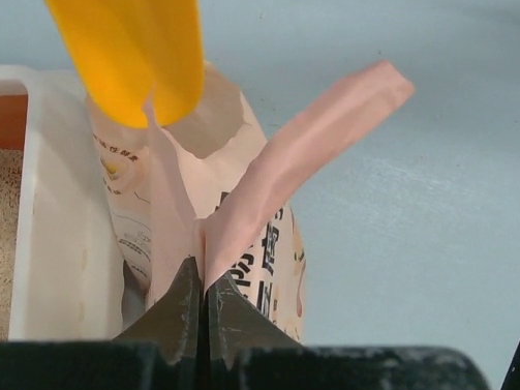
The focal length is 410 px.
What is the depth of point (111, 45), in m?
0.185
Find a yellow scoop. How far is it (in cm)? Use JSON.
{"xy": [125, 11], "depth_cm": 17.5}
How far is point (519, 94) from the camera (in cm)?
37.8
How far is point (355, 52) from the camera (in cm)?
40.9
